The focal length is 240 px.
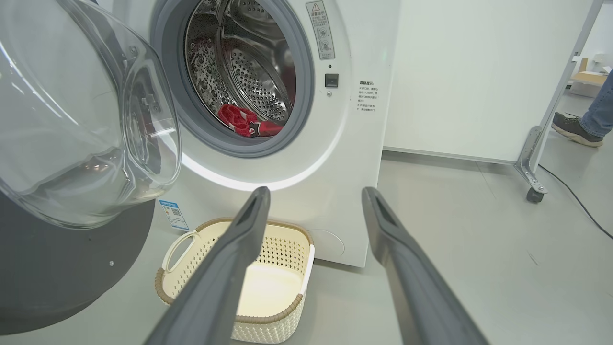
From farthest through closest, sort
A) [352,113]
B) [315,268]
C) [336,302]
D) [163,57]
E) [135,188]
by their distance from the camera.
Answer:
[315,268], [336,302], [163,57], [352,113], [135,188]

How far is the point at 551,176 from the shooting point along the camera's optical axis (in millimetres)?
876

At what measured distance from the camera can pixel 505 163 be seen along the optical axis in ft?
2.901

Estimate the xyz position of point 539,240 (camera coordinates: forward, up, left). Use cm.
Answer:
(62.4, -19.1, -64.5)

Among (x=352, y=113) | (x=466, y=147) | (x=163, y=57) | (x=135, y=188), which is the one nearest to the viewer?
(x=135, y=188)

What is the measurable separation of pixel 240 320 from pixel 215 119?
40.1cm

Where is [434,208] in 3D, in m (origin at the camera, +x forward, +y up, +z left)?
(0.749, -0.118, -0.411)

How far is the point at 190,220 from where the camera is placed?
2.038 ft

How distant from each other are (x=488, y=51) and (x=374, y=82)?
0.669 m

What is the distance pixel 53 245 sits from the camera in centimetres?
20.0

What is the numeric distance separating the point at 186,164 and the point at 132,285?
32.0 centimetres

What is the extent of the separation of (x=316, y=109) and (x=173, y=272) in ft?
1.306

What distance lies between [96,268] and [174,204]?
14.73 inches

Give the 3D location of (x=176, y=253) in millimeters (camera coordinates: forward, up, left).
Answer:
(651, -229, 359)

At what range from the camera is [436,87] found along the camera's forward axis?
2.678 ft

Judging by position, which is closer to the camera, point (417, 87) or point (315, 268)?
point (315, 268)

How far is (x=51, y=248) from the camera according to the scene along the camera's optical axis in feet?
0.644

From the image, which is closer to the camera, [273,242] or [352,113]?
[352,113]

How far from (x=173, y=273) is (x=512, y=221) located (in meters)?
0.903

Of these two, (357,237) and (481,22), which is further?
(481,22)

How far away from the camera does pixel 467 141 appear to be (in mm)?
882

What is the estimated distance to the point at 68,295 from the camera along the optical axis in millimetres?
202

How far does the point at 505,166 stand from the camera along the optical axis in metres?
0.945
